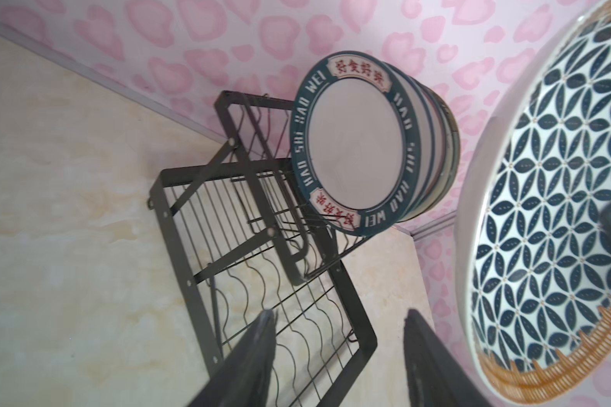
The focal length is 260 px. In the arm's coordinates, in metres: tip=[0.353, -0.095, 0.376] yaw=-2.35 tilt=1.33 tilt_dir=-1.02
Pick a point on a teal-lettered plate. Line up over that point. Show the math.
Teal-lettered plate: pixel (355, 141)
Where the gripper would land: (107, 400)
Offset right in the image ≈ 0.080 m
Offset up in the image ≈ 0.211 m
Image right, in the arm's axes = (cos(yaw), sin(yaw)) = (cos(-2.35), sin(-2.35)) = (-0.703, -0.711)
Image up, in the arm's axes = (-sin(yaw), cos(yaw)) = (0.711, -0.703)
Move = offset right · image right + offset up · image up = 0.080 · (-0.703, -0.711) + 0.211 · (0.711, -0.703) = (0.094, -0.205) m
Goal = tip + move = (0.353, -0.095) + (0.094, -0.205) = (0.447, -0.300) m
Distance to move = √(0.094² + (-0.205)²) = 0.226 m
Already lined up (within 0.02 m)? 0.226 ≥ 0.02, so no
